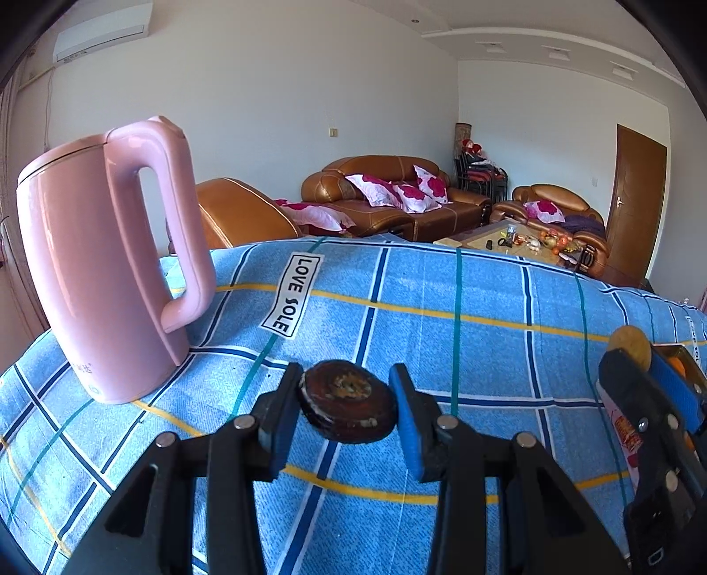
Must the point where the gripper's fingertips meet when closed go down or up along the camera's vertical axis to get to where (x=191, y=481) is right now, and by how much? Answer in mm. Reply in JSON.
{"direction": "down", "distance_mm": 20}

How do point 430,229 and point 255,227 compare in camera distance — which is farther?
point 430,229

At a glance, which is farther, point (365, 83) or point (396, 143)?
point (396, 143)

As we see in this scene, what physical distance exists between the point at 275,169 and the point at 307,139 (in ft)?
1.38

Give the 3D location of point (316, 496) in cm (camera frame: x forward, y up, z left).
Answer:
(12.5, -11.0, 1.6)

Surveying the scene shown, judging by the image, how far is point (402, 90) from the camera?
2.46 m

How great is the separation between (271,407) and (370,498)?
9.6 cm

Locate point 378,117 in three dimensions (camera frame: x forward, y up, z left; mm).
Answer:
(2450, 2029, -356)

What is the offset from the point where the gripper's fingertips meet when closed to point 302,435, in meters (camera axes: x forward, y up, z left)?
(0.028, -0.051, 0.028)

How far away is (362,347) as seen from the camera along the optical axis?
0.730ft

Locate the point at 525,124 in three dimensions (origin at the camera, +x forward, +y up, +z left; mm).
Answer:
(2609, 2580, -2603)

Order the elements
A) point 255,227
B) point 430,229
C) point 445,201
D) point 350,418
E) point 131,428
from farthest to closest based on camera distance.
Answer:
point 445,201 > point 430,229 > point 255,227 > point 131,428 > point 350,418

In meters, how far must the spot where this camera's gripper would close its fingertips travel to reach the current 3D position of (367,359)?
0.09

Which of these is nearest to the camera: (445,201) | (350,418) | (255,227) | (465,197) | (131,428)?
(350,418)

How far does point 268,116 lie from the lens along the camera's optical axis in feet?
5.81

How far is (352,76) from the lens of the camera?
2025 mm

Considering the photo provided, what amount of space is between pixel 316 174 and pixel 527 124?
10.645 ft

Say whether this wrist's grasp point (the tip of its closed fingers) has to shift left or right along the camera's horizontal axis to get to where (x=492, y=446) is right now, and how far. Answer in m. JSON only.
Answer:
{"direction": "right", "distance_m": 0.046}

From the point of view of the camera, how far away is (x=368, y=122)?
2404mm

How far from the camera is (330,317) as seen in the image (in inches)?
9.35

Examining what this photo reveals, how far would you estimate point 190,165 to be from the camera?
0.482 feet

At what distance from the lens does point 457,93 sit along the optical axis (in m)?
3.07

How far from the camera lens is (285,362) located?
21.1cm

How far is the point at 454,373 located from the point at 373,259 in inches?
5.38

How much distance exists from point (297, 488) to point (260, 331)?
14.2 centimetres

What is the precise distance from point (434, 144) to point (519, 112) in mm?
1535
